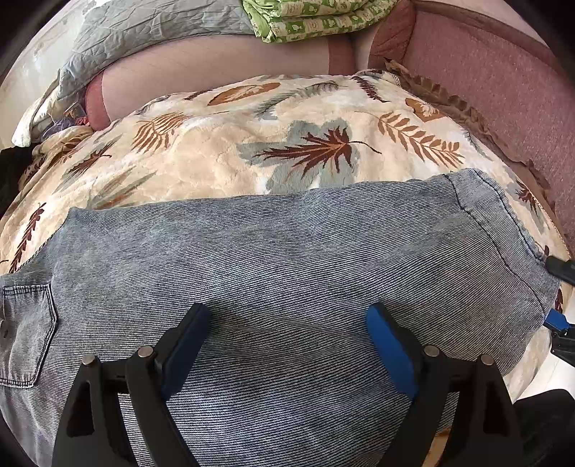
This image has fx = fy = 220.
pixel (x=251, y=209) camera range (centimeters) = 15
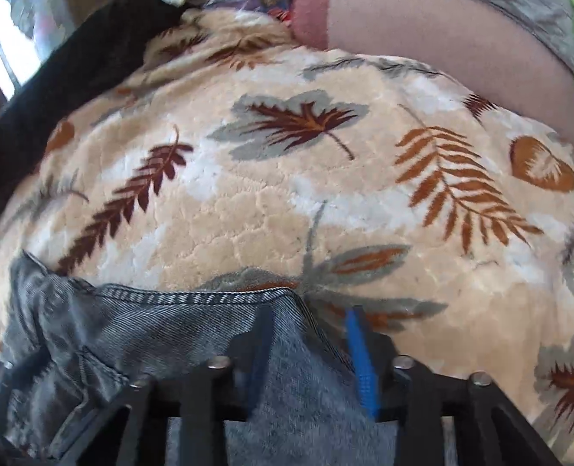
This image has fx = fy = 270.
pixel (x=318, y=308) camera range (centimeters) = 16
